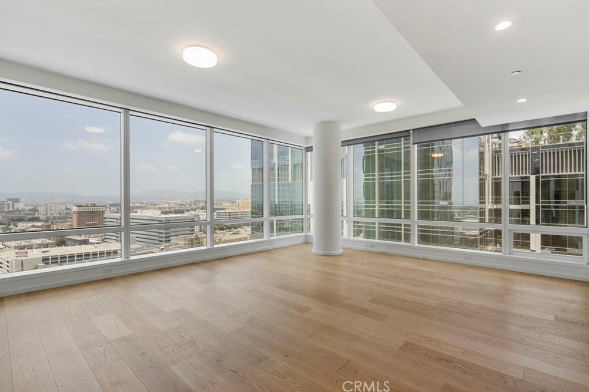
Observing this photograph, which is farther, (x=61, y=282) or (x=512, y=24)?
(x=61, y=282)

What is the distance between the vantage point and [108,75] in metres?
3.72

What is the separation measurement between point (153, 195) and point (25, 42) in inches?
100

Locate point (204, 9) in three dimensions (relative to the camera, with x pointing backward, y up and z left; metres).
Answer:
(-2.40, 1.61, 0.78)

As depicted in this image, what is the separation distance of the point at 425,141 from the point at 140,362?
5.76 meters

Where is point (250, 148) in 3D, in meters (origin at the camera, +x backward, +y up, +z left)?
(-6.54, 1.12, 1.04)

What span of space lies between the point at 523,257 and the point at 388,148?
316 cm

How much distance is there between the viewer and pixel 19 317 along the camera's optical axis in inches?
111

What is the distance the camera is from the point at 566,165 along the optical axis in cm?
443

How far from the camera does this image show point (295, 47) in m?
2.98

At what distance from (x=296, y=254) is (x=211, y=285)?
247cm

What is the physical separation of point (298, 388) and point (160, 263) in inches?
150

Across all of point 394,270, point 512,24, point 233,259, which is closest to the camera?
point 512,24

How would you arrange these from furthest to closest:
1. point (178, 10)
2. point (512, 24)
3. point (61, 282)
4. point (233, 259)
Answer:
point (233, 259) → point (61, 282) → point (178, 10) → point (512, 24)

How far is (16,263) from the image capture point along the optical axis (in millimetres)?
3618

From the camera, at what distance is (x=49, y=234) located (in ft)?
12.5

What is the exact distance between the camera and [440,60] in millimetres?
2507

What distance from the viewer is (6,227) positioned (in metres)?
3.56

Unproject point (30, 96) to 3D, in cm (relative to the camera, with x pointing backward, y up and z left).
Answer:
(-375, 134, 355)

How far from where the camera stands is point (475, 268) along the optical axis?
4.88m

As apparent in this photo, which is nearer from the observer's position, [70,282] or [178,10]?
[178,10]

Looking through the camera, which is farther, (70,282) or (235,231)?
(235,231)

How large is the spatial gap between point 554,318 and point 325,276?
261 centimetres
